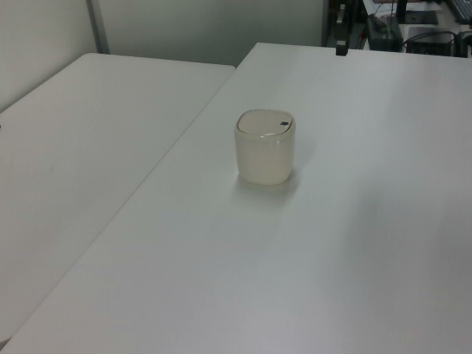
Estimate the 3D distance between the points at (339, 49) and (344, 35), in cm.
5.5
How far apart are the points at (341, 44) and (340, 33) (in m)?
0.051
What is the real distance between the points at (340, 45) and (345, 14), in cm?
7.8
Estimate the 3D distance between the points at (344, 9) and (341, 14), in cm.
1.1
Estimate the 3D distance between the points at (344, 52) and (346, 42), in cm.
1.9
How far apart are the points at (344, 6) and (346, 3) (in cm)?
0.9
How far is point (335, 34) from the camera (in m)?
0.999
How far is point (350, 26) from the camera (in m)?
1.008
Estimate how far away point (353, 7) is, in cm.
98.3
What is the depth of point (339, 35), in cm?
101.2
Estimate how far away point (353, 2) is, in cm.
100.3
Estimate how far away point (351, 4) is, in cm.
98.9
